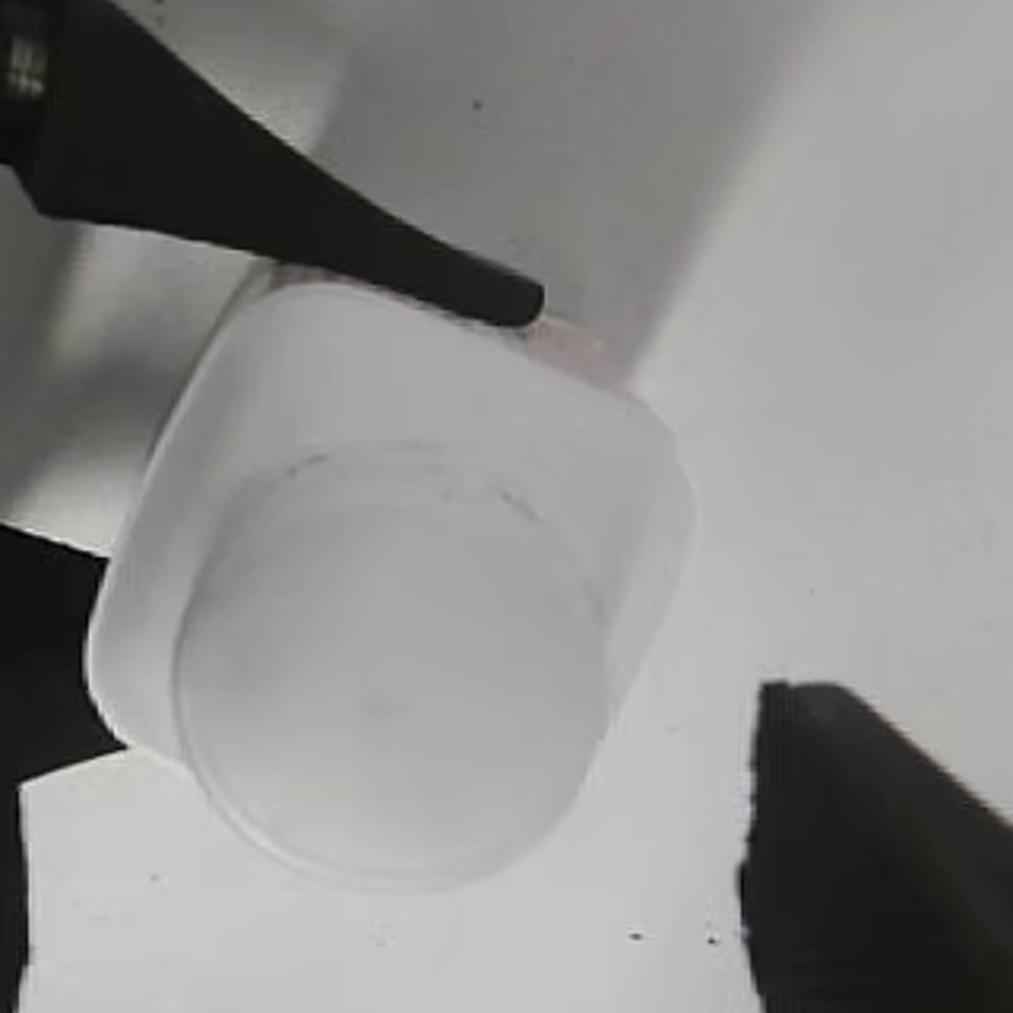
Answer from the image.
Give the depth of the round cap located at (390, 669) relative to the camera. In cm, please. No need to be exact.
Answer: 13 centimetres
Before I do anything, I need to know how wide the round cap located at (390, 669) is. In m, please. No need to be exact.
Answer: 0.04 metres
